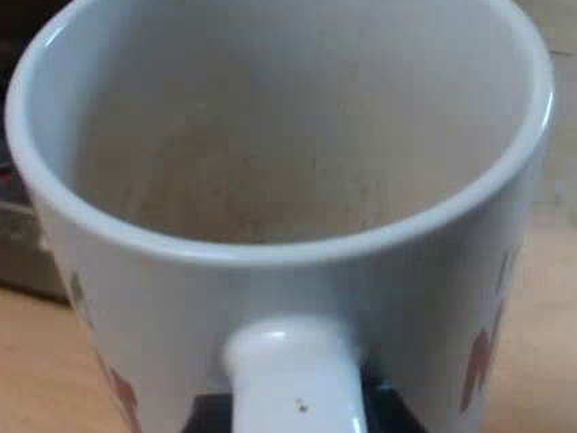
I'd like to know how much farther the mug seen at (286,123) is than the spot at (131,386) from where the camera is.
~44 mm
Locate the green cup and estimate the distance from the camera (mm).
not visible
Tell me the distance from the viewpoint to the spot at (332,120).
~175 mm
